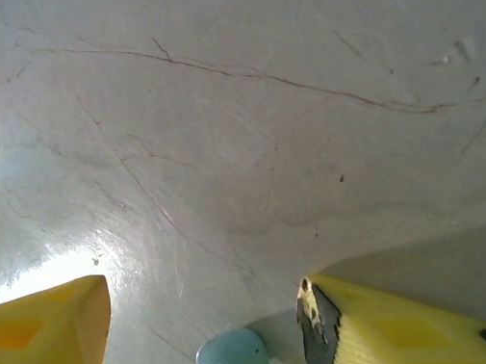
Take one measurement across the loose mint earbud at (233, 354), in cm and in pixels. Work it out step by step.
Actual size ≈ 2.0 cm
Edges: (196, 354), (268, 354)
Size in the image = 268 - 196 = 72 px
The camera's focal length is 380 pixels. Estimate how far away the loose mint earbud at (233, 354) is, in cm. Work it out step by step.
Depth = focal length × actual size / size in the image = 380 × 2.0 / 72 = 10.6 cm
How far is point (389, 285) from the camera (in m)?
0.078
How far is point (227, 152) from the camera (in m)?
0.094
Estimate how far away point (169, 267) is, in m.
0.122
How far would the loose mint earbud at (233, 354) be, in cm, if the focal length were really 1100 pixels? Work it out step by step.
Depth = focal length × actual size / size in the image = 1100 × 2.0 / 72 = 30.6 cm
